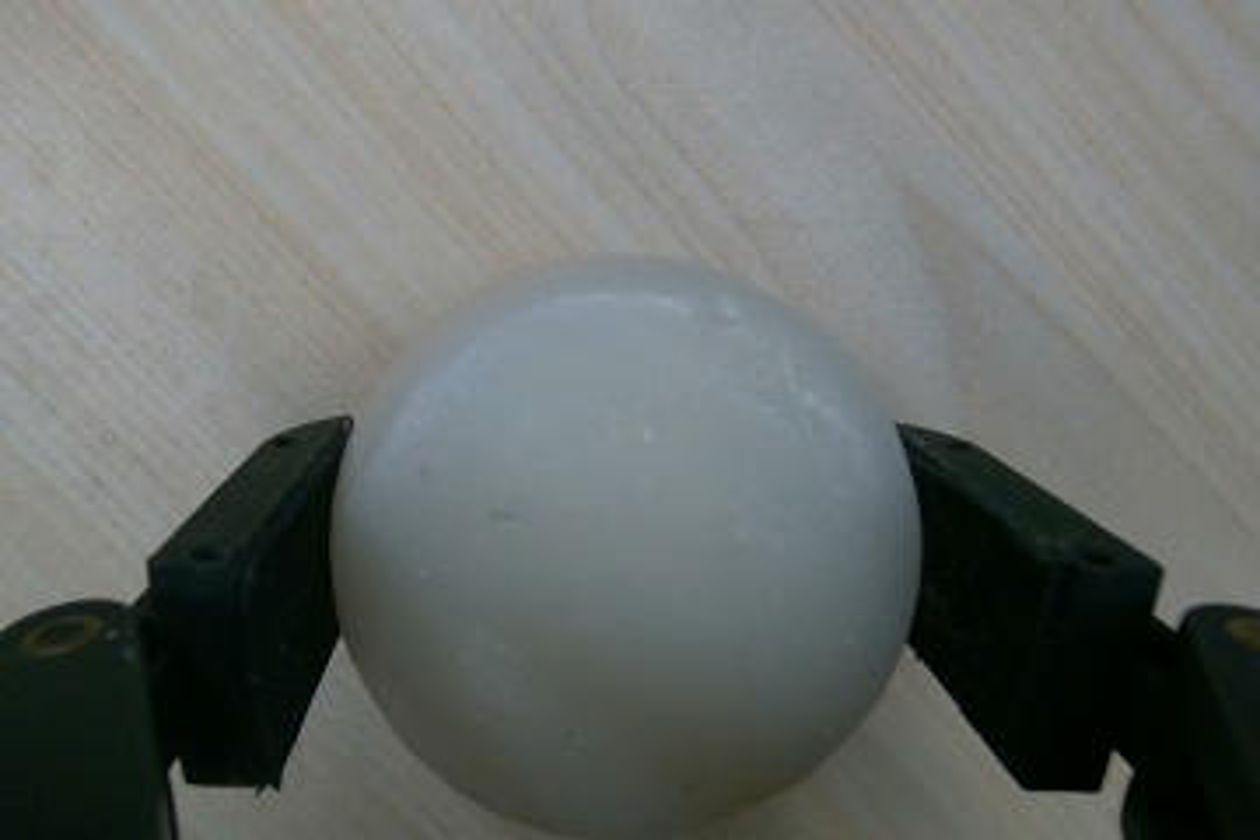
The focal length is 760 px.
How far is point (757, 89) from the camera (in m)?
0.110
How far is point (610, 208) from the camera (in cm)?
11.1
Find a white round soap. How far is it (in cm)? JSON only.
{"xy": [631, 540], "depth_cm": 7.3}
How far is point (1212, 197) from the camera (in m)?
0.114
